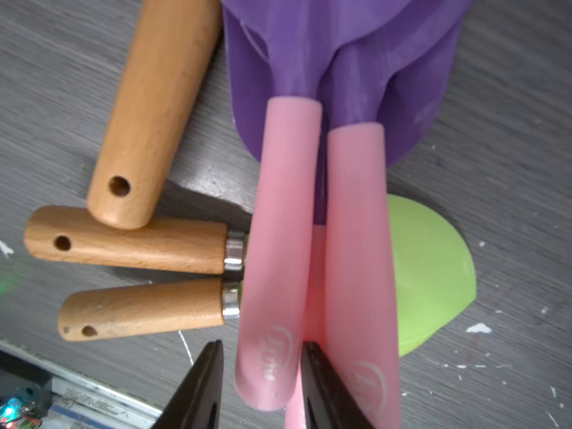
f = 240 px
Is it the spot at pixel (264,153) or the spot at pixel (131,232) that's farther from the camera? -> the spot at pixel (131,232)
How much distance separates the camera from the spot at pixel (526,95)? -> 8.9 cm
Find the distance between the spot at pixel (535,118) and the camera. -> 9.2 cm
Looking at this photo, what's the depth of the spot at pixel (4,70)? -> 9.5 cm
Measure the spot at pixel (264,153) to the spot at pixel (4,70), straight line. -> 12.5 cm
